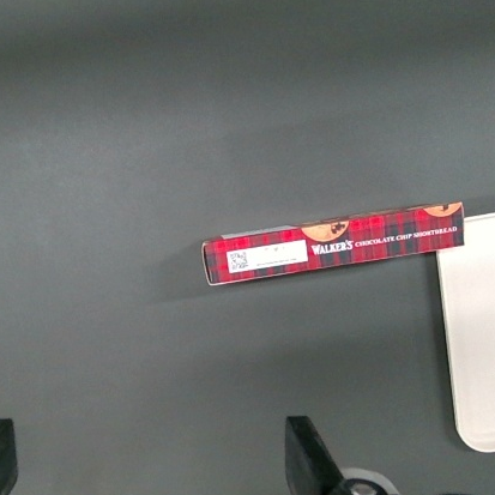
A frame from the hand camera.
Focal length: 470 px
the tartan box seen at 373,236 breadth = 1.7in
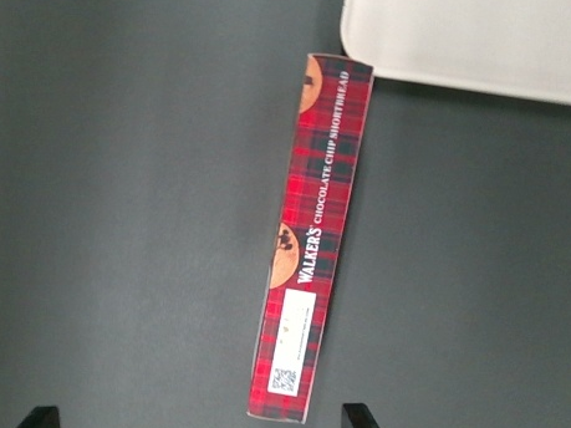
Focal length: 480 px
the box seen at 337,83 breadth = 1.6in
